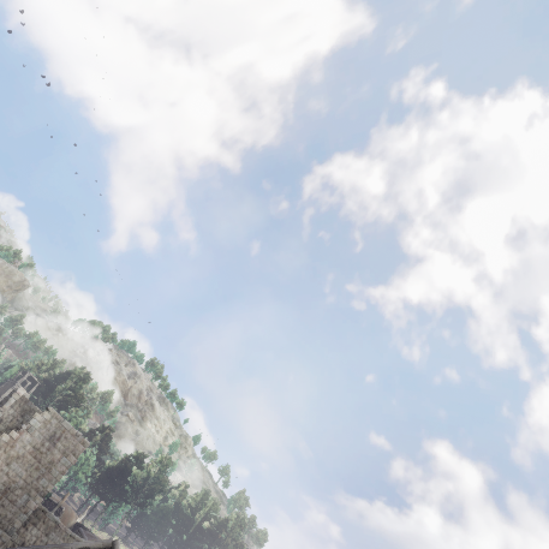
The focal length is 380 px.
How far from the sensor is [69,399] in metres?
65.9

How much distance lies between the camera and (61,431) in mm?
26687

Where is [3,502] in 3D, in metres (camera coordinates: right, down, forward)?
(-17.56, 14.60, 23.53)

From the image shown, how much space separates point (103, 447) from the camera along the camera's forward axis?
68994 millimetres

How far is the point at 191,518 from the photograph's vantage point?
243 ft

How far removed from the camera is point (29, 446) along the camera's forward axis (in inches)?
990

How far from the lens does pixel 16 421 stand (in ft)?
96.0

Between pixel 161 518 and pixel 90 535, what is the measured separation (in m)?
38.9

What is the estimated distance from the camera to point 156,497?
60769 mm

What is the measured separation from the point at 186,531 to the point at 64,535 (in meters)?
54.9

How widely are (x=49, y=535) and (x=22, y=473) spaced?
5120 mm

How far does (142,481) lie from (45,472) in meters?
37.8

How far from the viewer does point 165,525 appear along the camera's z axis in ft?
243

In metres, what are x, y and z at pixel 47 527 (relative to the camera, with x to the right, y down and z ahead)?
(-15.96, 17.57, 25.85)

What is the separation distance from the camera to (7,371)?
215 ft

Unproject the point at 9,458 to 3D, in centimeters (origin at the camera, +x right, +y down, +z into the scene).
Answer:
(-1770, 1211, 2420)
